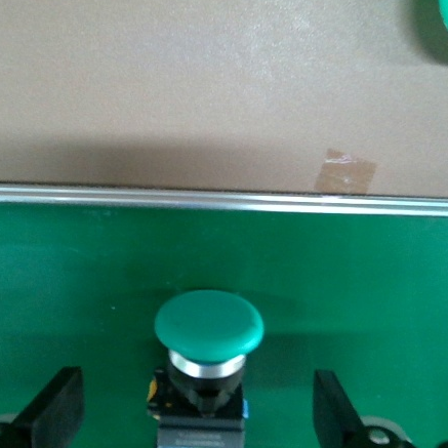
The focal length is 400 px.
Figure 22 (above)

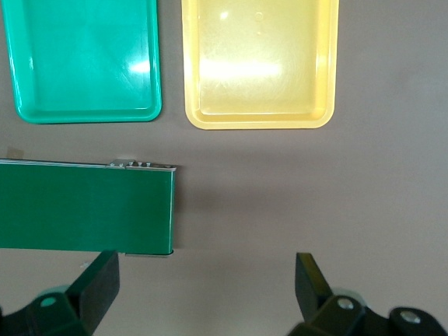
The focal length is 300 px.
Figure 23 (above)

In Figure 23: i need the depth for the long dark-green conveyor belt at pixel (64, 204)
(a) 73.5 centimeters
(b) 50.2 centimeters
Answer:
b
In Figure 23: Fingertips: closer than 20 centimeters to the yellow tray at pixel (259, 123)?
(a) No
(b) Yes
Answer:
a
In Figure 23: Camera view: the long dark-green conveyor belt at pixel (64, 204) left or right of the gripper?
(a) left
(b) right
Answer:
a
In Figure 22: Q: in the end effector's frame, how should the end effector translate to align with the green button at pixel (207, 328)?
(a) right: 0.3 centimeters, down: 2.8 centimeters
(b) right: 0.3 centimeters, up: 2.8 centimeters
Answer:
b
